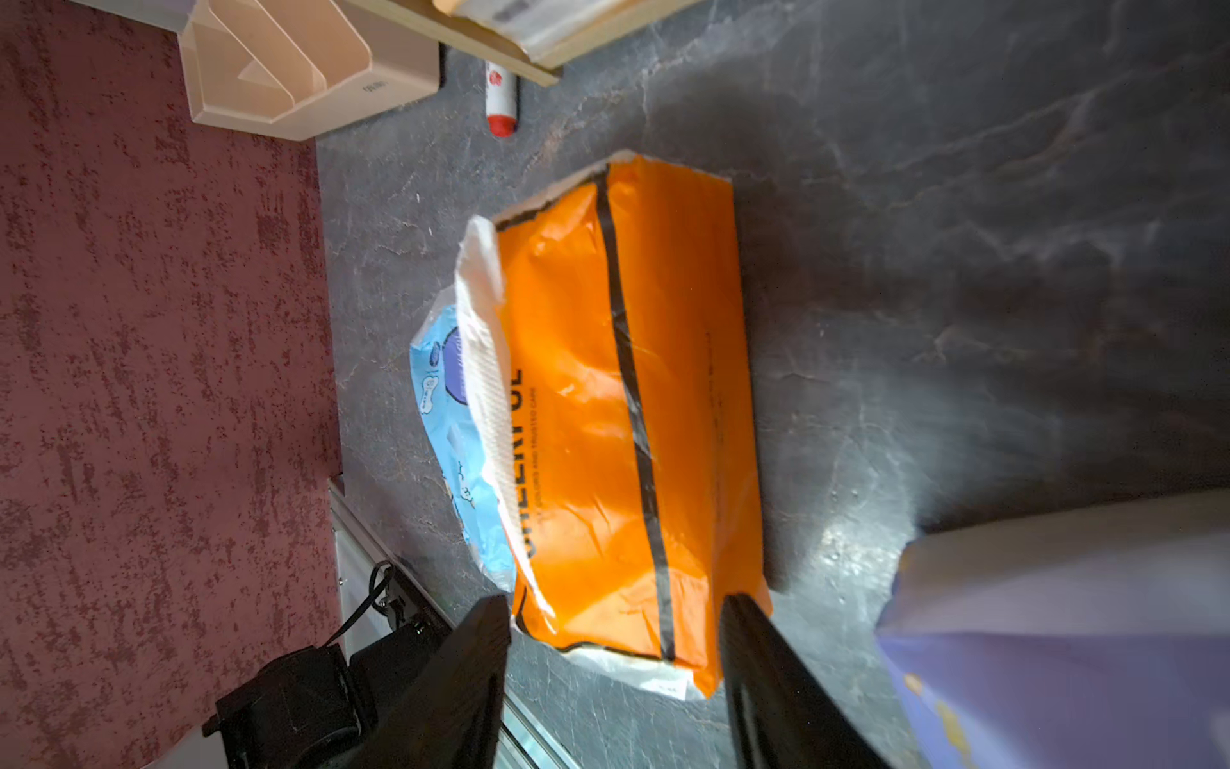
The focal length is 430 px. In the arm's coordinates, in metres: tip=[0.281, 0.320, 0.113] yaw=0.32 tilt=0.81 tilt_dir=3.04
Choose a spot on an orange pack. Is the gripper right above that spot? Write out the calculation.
Orange pack: pixel (599, 300)
Where the gripper would land: (689, 562)
Error right in the image: about -0.024 m
Error up in the image: about 0.066 m
Image right, in the arm's axes = (cos(yaw), sin(yaw)) = (cos(0.32), sin(0.32)) = (0.949, 0.315)
Image up, in the arm's axes = (-sin(yaw), cos(yaw)) = (-0.315, 0.949)
Move = error right * image right + error up * image up = -0.024 * (0.949, 0.315) + 0.066 * (-0.315, 0.949) = (-0.044, 0.055) m
New position = tip + move = (0.281, 0.320) + (-0.044, 0.055) = (0.237, 0.375) m
Length of the move = sqrt((-0.044)^2 + 0.055^2) = 0.070 m
Lined up (within 0.02 m)? 0.070 >= 0.02, so no
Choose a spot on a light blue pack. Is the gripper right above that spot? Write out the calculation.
Light blue pack: pixel (437, 372)
Where the gripper would land: (689, 562)
Error right in the image: about -0.180 m
Error up in the image: about 0.028 m
Image right, in the arm's axes = (cos(yaw), sin(yaw)) = (cos(0.32), sin(0.32)) = (0.949, 0.315)
Image up, in the arm's axes = (-sin(yaw), cos(yaw)) = (-0.315, 0.949)
Move = error right * image right + error up * image up = -0.180 * (0.949, 0.315) + 0.028 * (-0.315, 0.949) = (-0.180, -0.030) m
New position = tip + move = (0.281, 0.320) + (-0.180, -0.030) = (0.101, 0.290) m
Length of the move = sqrt((-0.180)^2 + (-0.030)^2) = 0.182 m
Lined up (within 0.02 m)? 0.182 >= 0.02, so no
